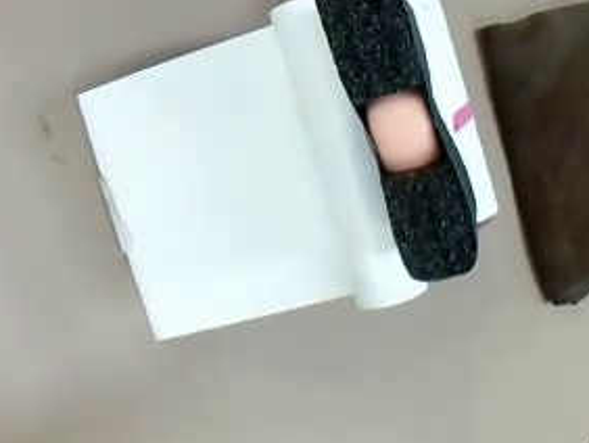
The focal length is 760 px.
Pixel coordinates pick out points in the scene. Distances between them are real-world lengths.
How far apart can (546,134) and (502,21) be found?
0.069 metres

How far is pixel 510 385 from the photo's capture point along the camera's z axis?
399 millimetres

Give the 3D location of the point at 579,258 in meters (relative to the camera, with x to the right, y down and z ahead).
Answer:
(0.164, 0.021, 0.416)

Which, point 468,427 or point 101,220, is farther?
point 468,427

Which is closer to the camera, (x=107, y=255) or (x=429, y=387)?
(x=107, y=255)

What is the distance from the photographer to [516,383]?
40.2 centimetres

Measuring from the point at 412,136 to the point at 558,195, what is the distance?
253 mm

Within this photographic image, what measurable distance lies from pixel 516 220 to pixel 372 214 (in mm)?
185

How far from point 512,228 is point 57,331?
249 millimetres

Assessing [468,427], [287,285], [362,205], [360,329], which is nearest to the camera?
[362,205]

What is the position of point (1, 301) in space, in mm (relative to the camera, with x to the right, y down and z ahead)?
(-110, 30, 269)

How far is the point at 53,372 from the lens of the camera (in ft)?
0.909

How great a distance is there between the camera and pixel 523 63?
1.318 feet

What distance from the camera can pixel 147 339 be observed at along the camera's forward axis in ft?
0.975

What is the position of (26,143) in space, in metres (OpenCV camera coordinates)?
(-0.103, -0.030, 0.277)

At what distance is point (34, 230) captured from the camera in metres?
0.277

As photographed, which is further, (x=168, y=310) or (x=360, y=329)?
(x=360, y=329)

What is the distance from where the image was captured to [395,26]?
18.3 centimetres

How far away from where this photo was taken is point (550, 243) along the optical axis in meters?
0.408

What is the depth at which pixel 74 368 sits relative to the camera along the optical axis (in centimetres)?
28.1

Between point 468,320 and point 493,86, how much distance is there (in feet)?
0.422

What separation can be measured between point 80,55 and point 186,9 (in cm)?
5.2

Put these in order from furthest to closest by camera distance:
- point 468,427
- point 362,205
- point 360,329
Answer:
1. point 468,427
2. point 360,329
3. point 362,205
